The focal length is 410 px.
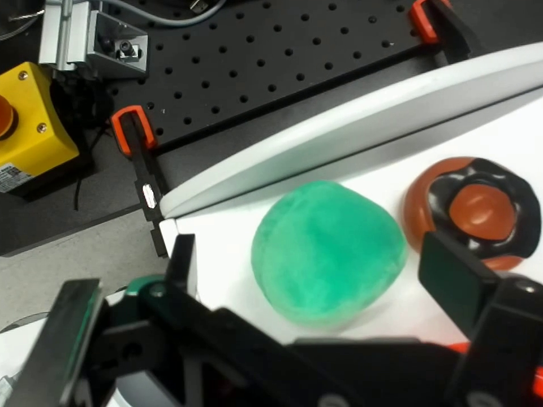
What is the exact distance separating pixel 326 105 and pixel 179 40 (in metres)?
0.14

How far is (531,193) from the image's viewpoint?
0.682ft

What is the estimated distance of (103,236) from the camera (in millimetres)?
1072

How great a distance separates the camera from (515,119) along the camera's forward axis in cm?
24.2

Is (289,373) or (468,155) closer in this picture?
(289,373)

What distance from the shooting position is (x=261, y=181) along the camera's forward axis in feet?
0.73

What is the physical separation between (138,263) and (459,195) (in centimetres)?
96.8

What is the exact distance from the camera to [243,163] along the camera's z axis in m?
0.20

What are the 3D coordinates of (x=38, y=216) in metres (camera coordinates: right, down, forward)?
(-0.201, 0.011, 0.342)

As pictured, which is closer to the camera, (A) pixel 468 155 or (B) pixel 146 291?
(B) pixel 146 291

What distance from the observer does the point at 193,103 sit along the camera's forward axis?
1.145ft

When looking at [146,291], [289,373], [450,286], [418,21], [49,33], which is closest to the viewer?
[289,373]

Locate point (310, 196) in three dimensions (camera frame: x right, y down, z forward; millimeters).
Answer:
(16, -3, 181)

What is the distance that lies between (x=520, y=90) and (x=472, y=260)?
0.476 ft

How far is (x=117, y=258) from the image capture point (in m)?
1.06

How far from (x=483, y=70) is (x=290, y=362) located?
16.9 cm

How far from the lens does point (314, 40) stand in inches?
14.32
